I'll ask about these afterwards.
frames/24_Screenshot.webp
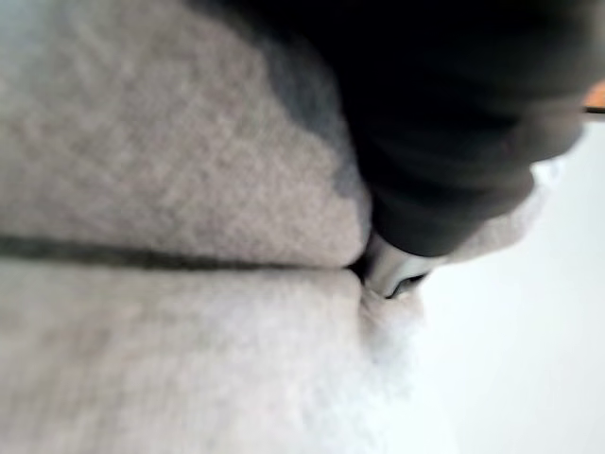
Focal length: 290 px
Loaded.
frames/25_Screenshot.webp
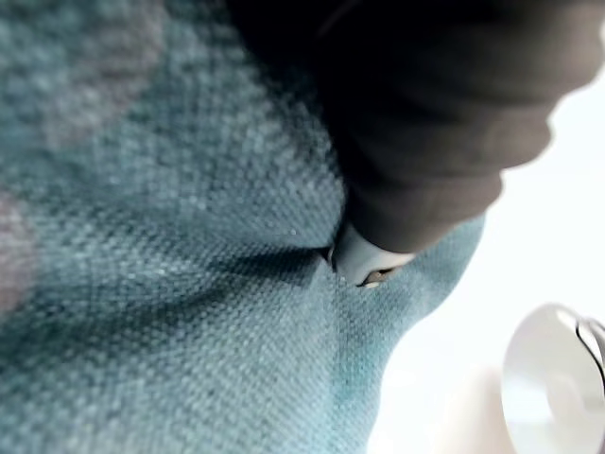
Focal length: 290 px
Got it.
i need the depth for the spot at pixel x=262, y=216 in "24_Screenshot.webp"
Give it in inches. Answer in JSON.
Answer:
{"estimate_in": 2.6}
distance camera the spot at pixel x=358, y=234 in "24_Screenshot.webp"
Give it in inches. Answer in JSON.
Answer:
{"estimate_in": 2.9}
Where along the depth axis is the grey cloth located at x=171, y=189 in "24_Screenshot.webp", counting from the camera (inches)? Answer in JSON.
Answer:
{"estimate_in": 2.2}
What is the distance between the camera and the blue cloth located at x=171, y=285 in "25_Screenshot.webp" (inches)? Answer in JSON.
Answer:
{"estimate_in": 2.8}
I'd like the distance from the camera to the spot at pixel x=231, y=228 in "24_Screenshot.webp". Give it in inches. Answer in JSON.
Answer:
{"estimate_in": 2.5}
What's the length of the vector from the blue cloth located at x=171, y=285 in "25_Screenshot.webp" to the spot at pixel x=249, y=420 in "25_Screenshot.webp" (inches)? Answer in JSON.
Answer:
{"estimate_in": 1.6}
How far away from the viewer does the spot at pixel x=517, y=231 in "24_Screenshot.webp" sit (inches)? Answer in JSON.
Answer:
{"estimate_in": 3.0}
